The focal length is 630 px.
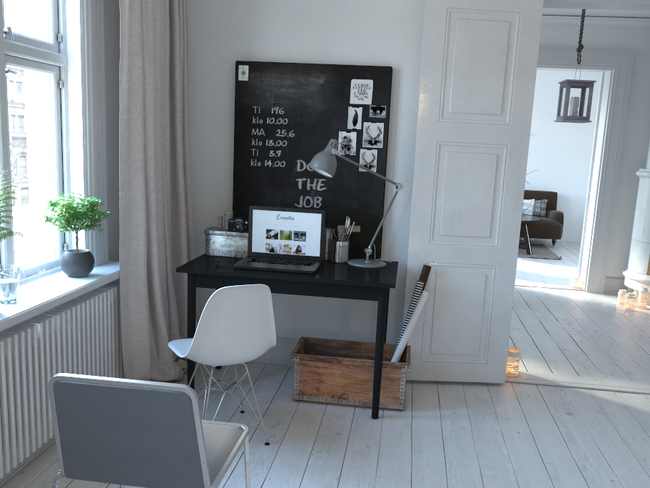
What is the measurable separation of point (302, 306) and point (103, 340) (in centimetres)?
131

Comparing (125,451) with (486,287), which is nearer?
(125,451)

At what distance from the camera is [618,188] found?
6.61 m

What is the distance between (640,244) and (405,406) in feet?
12.9

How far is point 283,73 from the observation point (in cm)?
385

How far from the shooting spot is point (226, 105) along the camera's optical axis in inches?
157

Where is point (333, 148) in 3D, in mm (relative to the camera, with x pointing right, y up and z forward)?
(47, 514, 3441)

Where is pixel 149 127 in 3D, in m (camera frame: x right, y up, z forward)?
(-0.91, 0.61, 3.33)

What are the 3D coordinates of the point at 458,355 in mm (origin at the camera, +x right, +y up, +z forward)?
(830, -692, 3904)

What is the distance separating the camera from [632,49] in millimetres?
6391

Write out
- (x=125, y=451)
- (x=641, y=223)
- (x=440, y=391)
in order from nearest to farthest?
(x=125, y=451)
(x=440, y=391)
(x=641, y=223)

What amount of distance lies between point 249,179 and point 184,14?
103cm

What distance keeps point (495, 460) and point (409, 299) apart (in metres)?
1.14

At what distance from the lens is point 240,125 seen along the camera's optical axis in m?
3.93

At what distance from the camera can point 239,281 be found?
133 inches

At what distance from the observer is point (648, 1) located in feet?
11.7

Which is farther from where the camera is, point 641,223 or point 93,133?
point 641,223

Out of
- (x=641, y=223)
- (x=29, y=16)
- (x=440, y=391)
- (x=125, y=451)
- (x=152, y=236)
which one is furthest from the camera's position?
(x=641, y=223)

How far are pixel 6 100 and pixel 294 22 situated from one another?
5.85 ft

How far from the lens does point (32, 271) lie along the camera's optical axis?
301 cm

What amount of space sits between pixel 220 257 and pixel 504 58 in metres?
1.99

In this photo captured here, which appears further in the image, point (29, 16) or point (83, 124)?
point (83, 124)

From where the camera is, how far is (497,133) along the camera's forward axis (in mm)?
3682
